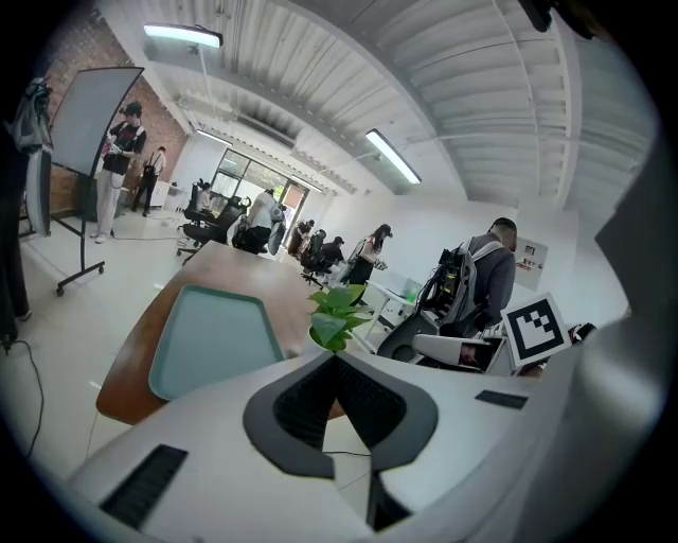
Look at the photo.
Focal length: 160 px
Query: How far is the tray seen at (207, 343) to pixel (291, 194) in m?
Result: 5.63
